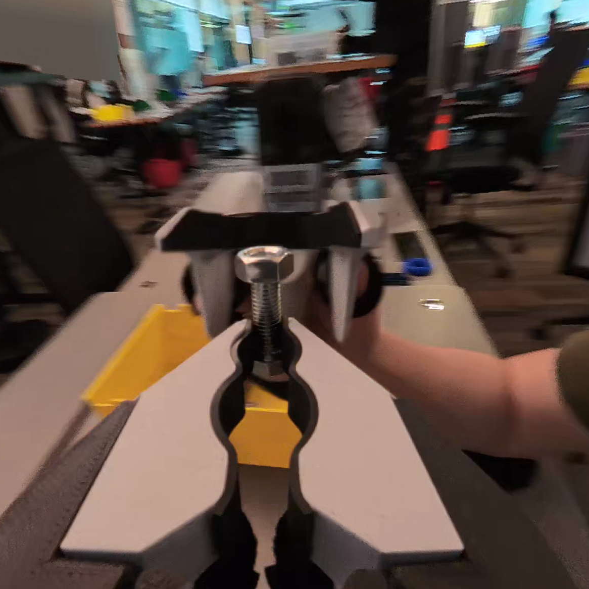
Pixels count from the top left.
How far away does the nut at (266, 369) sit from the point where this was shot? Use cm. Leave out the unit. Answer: 13.7
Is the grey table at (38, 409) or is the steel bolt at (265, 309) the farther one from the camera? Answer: grey table
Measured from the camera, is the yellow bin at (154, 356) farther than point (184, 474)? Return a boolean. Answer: True
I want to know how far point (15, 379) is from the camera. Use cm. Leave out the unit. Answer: 62.2
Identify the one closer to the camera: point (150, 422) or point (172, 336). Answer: point (150, 422)
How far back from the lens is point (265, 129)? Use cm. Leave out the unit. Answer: 26.8
